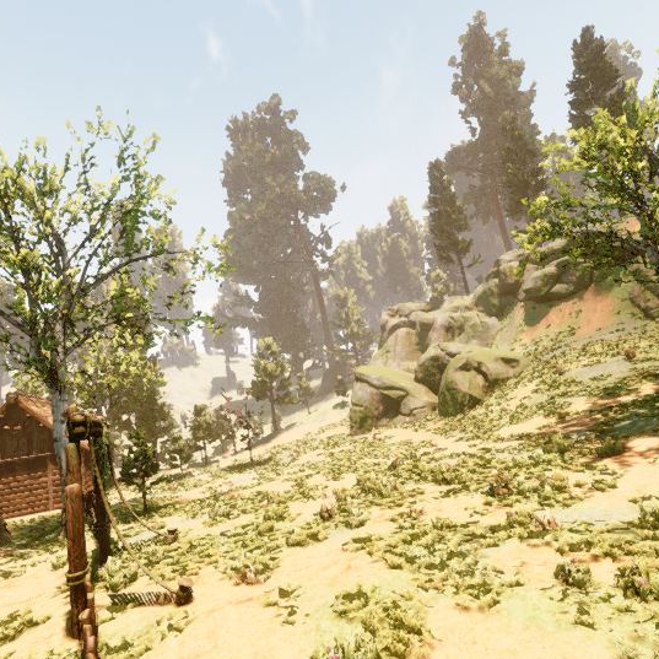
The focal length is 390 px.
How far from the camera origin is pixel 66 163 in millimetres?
17549

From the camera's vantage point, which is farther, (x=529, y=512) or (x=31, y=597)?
(x=31, y=597)

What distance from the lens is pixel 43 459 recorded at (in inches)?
997

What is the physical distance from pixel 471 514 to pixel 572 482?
9.49 feet

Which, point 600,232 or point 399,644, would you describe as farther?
point 600,232

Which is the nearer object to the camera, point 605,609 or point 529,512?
point 605,609

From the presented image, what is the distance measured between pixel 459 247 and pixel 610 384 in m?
30.4

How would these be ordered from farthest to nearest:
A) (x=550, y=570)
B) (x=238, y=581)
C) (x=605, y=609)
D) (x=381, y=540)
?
(x=381, y=540)
(x=238, y=581)
(x=550, y=570)
(x=605, y=609)

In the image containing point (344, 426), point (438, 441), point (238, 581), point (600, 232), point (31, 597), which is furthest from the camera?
point (344, 426)

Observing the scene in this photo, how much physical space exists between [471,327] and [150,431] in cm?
3364

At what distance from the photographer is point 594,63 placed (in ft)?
111

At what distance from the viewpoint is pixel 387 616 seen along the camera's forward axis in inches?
212

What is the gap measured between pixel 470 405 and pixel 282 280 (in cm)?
5558

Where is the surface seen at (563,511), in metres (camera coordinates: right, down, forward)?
(4.73, 3.69, 7.85)

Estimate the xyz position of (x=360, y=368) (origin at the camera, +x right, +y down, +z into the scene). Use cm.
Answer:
(246, 325, 3157)

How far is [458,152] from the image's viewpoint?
62.7 meters

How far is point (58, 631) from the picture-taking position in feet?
21.1

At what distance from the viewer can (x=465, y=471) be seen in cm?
1131

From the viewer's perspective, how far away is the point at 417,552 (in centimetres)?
691

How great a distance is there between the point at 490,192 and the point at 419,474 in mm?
58374

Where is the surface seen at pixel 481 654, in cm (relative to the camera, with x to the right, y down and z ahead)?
(179, 384, 446)

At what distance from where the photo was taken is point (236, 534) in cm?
1000

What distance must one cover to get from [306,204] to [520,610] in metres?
74.0
